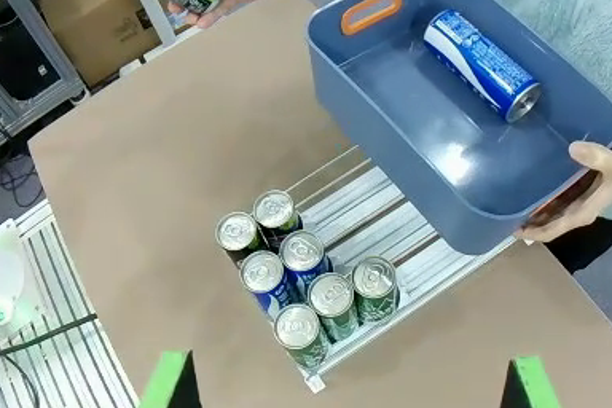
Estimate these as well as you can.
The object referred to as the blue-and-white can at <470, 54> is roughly 140 millimetres long.
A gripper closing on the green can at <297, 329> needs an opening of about 50 millimetres.
